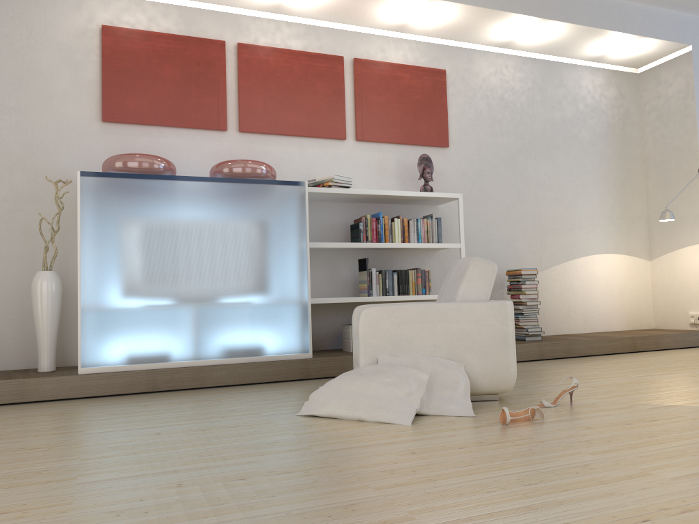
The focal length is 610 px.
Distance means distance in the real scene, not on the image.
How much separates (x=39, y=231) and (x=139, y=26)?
194 cm

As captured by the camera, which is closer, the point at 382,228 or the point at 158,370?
the point at 158,370

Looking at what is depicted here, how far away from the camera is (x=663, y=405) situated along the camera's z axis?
321 centimetres

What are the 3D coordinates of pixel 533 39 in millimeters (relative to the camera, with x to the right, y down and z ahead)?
(1902, -2304, 6258)

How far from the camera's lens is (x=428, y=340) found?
134 inches

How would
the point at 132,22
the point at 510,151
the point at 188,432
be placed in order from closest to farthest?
the point at 188,432, the point at 132,22, the point at 510,151

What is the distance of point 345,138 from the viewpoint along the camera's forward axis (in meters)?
5.66

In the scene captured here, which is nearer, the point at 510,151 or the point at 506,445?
the point at 506,445

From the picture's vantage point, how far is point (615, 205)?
6.91 metres

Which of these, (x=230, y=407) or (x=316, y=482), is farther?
(x=230, y=407)

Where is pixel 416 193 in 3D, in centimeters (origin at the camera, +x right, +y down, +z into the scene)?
(60, -61, 542)

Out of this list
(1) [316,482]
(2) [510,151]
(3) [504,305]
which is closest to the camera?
(1) [316,482]

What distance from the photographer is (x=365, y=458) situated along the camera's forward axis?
2334 millimetres

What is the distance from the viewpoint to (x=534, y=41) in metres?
6.31

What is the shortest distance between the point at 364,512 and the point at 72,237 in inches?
152

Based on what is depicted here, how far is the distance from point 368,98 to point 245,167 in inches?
65.9

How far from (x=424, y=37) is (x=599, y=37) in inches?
72.4

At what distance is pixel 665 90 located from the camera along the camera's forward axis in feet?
22.4

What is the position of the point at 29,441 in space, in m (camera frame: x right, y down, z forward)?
(-1.49, 0.84, 2.82)

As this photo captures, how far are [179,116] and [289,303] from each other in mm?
1877

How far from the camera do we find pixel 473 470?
84.0 inches

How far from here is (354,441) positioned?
2629 millimetres

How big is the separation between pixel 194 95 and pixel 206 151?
0.48 meters
